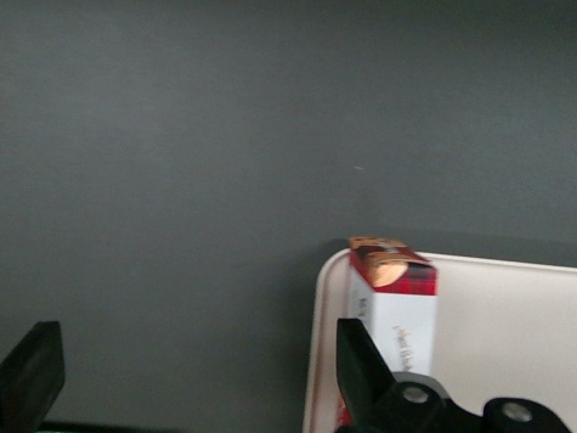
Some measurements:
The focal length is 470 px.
Query: How far away does the box at (392, 282) sit from the point where this was shot? Give it in m. Number only.
Result: 0.276
Query: Would you need to slide right to line up with the box at (392, 282)?
Result: Yes
